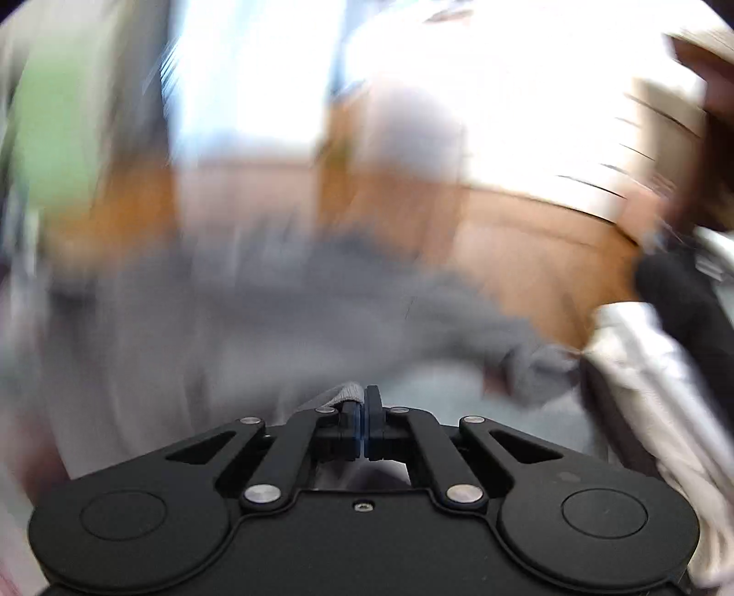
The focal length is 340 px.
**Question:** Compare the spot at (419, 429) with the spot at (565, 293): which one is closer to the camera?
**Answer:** the spot at (419, 429)

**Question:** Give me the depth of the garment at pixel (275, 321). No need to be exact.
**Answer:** approx. 36 centimetres

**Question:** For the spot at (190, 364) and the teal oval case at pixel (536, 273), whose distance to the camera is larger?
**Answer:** not visible

